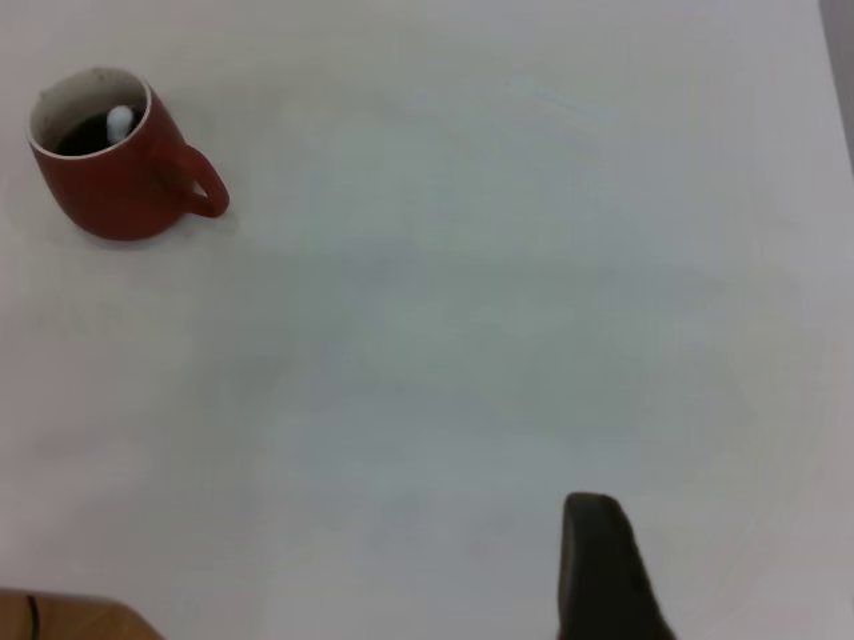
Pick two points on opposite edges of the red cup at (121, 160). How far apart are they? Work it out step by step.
True size ≈ 9.4 cm
Opposite edges: (61, 205), (172, 122)
Size in pixels = sqrt((172 - 61)^2 + (205 - 122)^2) = 139 px
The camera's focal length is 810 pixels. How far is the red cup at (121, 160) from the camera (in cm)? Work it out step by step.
Distance = focal length * true size / size in pixels = 810 * 9.4 / 139 = 54.8 cm
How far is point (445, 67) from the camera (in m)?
0.651
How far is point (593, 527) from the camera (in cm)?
11.1
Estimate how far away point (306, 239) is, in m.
0.577
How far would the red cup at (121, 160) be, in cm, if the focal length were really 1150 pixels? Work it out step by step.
Distance = focal length * true size / size in pixels = 1150 * 9.4 / 139 = 77.8 cm
